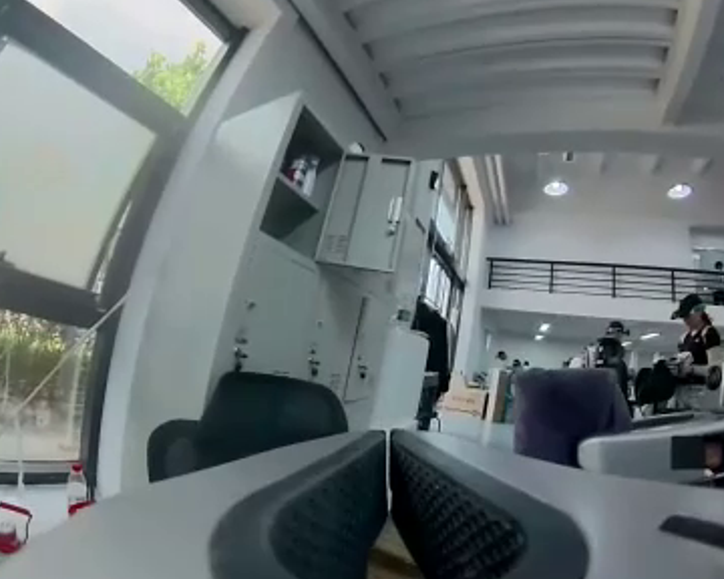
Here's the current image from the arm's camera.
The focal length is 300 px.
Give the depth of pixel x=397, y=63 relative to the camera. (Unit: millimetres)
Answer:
1755
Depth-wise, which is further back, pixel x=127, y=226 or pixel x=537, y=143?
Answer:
pixel x=537, y=143
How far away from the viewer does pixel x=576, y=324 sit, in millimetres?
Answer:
5159
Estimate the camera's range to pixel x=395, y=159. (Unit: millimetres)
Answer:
1049
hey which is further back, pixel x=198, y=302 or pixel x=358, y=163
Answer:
pixel x=358, y=163
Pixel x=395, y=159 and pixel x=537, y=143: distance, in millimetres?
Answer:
1425
